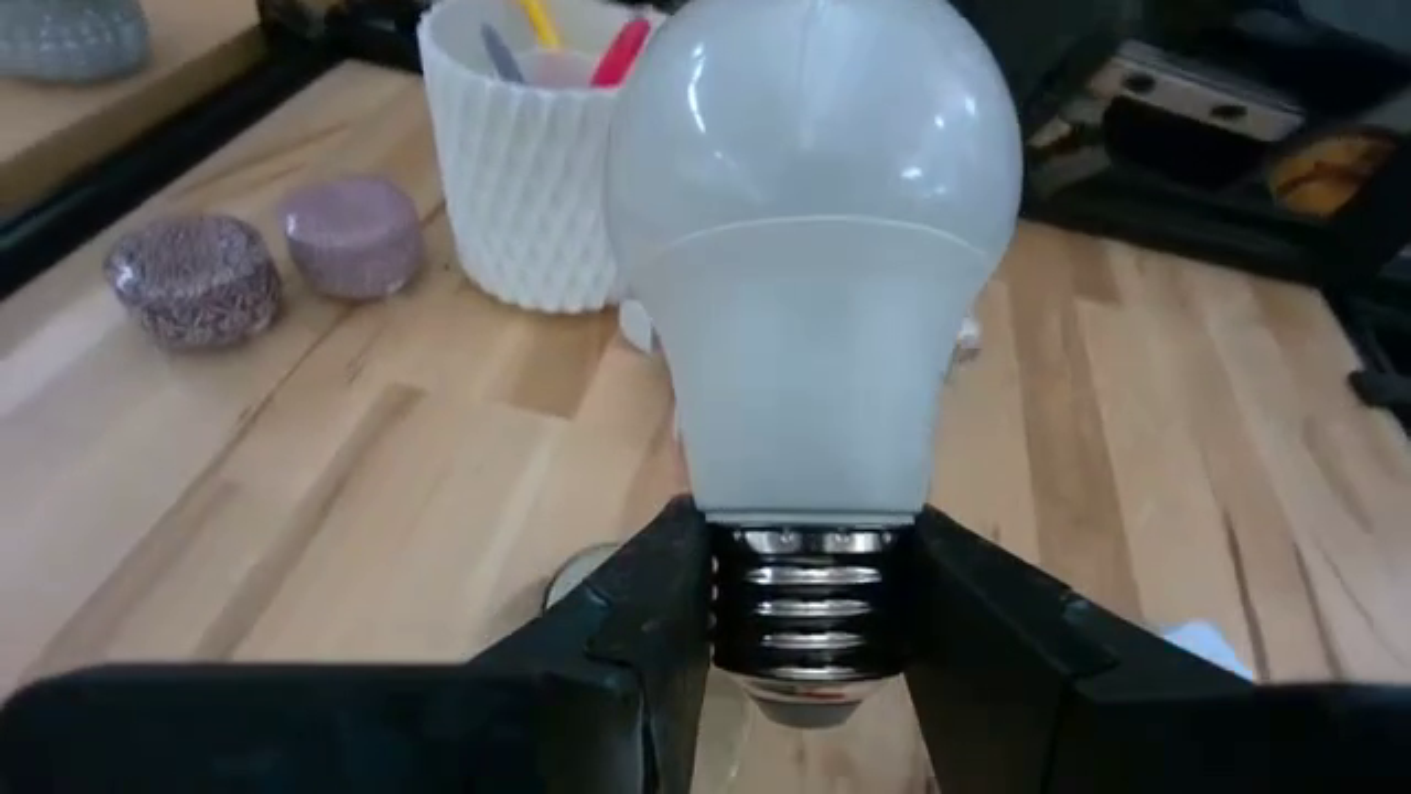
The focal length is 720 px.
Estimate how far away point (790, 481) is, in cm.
8.7
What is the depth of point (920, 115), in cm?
7.8
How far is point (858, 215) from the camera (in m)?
0.08
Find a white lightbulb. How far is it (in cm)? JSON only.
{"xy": [816, 140], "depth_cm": 7.7}
